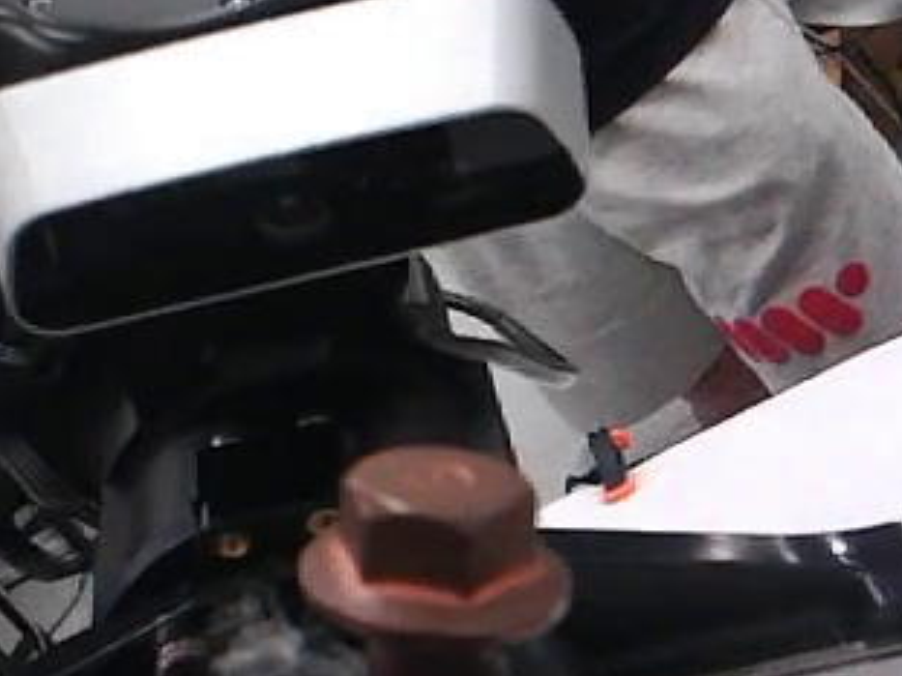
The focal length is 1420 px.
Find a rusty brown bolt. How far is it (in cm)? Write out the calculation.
Pixel: (439, 555)
Edges: (311, 543), (543, 543)
Apparent span = 543 - 311 = 232 px
Real span ≈ 1.7 cm
Depth = focal length * real span / apparent span = 1420 * 1.7 / 232 = 10.4 cm
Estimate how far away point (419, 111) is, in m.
0.167
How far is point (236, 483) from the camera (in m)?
0.188
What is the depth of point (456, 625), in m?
0.098
